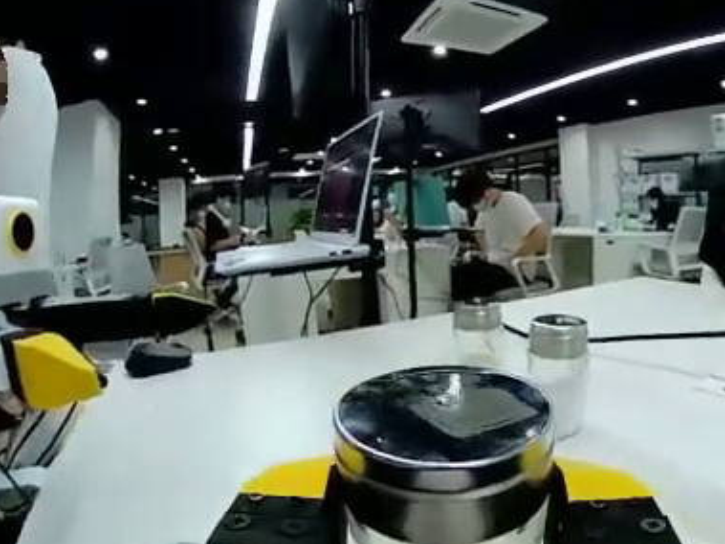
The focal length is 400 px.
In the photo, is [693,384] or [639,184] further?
[639,184]

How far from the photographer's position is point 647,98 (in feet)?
13.441

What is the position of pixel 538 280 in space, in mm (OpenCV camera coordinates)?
(1037, 49, 2234)

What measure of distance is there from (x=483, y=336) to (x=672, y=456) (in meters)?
0.191

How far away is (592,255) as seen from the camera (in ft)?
10.248

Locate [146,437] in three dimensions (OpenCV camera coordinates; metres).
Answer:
(-0.200, 0.141, 0.302)

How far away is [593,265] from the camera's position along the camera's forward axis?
9.883 feet

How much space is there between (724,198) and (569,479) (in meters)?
1.088

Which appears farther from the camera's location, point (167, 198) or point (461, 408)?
point (167, 198)

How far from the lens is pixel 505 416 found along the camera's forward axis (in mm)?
85

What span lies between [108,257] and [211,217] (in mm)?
1124

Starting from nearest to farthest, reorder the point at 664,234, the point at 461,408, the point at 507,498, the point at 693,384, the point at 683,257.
the point at 507,498
the point at 461,408
the point at 693,384
the point at 683,257
the point at 664,234

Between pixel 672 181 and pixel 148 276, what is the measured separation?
591.3 centimetres

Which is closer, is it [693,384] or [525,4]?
[693,384]

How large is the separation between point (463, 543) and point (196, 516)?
0.207 meters

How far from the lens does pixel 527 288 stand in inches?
85.21

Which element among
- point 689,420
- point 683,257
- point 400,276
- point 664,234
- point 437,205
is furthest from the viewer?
point 664,234

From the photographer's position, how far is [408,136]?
6.277ft

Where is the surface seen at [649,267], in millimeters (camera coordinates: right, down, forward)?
(2243, -49, 2607)

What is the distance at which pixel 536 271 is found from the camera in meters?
2.224

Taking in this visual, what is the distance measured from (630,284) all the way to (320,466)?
98.7 centimetres

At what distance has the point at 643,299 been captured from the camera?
65.7cm

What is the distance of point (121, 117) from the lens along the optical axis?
4.149 metres
